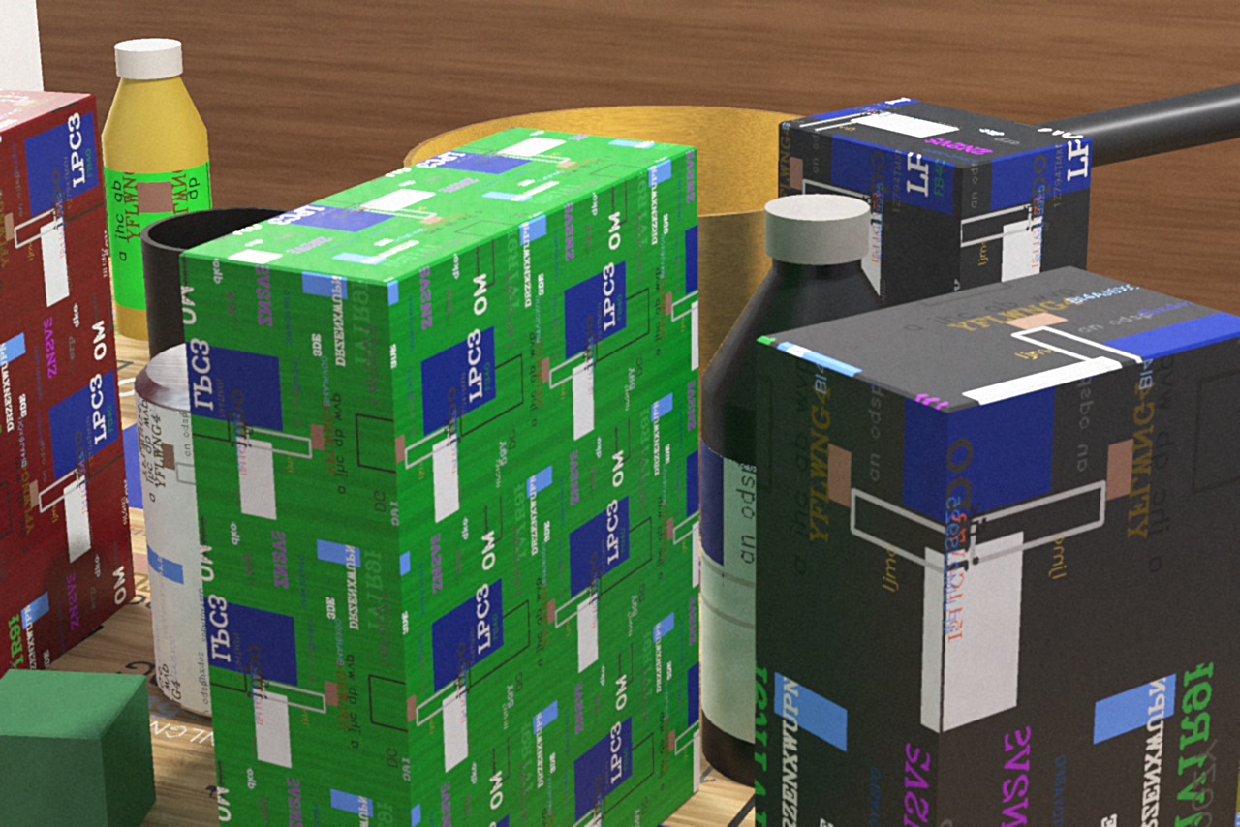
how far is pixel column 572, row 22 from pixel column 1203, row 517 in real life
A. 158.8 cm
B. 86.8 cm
B
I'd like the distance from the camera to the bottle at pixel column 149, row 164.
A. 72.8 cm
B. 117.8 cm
B
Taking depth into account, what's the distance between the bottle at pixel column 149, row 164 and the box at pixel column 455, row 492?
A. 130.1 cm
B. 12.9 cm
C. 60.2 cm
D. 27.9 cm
C
